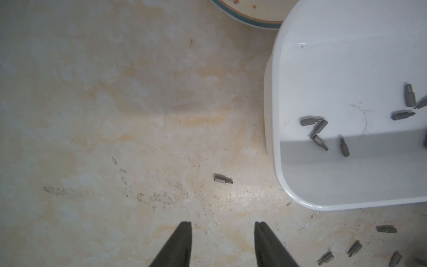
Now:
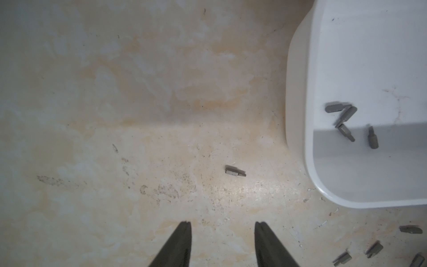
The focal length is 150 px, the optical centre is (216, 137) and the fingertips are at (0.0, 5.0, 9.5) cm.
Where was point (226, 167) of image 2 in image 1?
[214, 175]
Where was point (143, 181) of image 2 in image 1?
[140, 190]
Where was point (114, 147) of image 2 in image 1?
[114, 159]
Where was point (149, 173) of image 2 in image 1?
[145, 182]
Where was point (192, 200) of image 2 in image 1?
[185, 206]
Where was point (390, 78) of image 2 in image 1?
[355, 95]
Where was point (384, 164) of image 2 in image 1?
[355, 171]
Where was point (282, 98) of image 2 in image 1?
[261, 114]
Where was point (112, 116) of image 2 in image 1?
[111, 132]
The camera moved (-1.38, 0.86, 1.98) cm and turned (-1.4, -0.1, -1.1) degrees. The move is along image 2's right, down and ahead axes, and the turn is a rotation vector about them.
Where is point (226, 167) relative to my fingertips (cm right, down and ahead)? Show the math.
Match in image 1: (214, 175)
Lens distortion: small
Corrected for the turn = (214, 175) rotated by (1.4, 0.1, 1.1) degrees = (214, 171)
Disparity in x = 214 - 226 = -12 px
Pixels from centre = 214 - 216 = -2 px
Depth = (focal length · move right - pixels from centre · move ahead) / disparity = (150 · (-1.38) - (-2) · 1.98) / (-12) = (-207 - (-3.96)) / (-12) = -203.04 / (-12) = 16.9 cm
Right of the camera ≈ 1.1 cm
Down from the camera ≈ 3.1 cm
From the fingertips = (right, down, depth) - fingertips = (1.1, 3.1, 16.9) - (0.0, 5.0, 9.5) = (1.1, -1.9, 7.4) cm
Between the fingers? no
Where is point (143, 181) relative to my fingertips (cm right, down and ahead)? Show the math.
Match in image 1: (140, 190)
Lens distortion: small
Corrected for the turn = (140, 190) rotated by (1.4, 0.1, 1.1) degrees = (140, 184)
Disparity in x = 140 - 143 = -3 px, too small to triangulate
Estimated depth ≈ 18.1 cm
Right of the camera ≈ -8.8 cm
Down from the camera ≈ 5.0 cm
From the fingertips = (right, down, depth) - fingertips = (-8.8, 5.0, 18.1) - (0.0, 5.0, 9.5) = (-8.8, 0.0, 8.6) cm
Between the fingers? no
